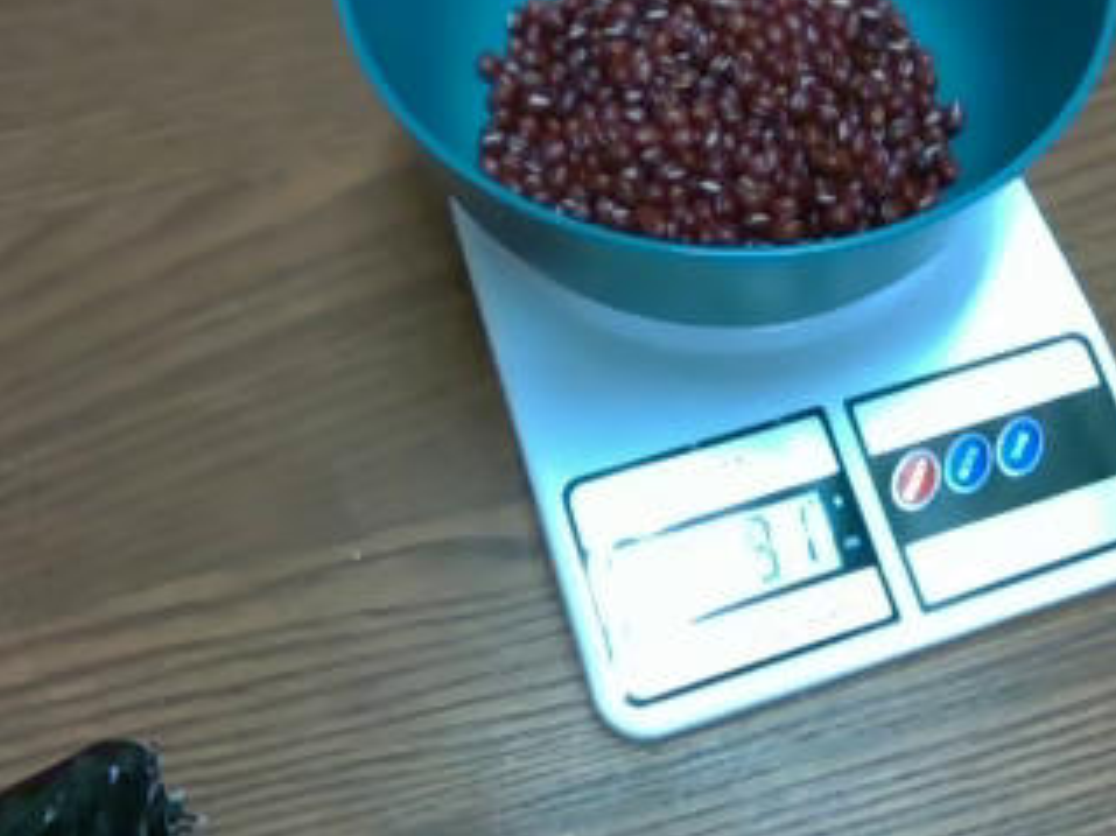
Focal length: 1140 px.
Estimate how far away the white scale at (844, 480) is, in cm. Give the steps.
Actual size ~ 15.0 cm
Edges: (534, 481), (1089, 311)
Apparent size = sqrt((1089 - 534)**2 + (481 - 311)**2) = 580 px
Distance from the camera = focal length * actual size / apparent size = 1140 * 15.0 / 580 = 29.5 cm
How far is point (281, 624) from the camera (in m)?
0.276
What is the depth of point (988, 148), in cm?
27.9
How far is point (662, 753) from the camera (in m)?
0.268
